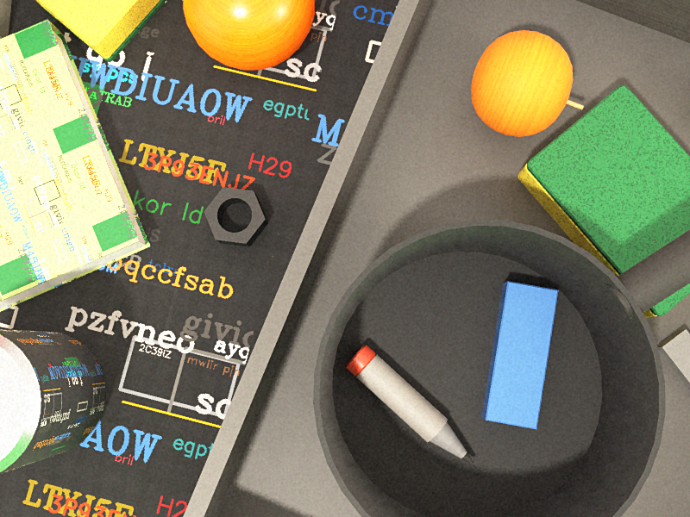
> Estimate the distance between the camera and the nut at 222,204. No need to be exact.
510 mm
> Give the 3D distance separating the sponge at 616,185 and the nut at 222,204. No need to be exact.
229 mm
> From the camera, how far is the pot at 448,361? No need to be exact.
503 mm
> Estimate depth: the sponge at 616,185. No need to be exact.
480 mm
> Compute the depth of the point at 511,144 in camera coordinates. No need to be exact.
520 mm
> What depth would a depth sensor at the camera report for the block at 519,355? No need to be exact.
484 mm
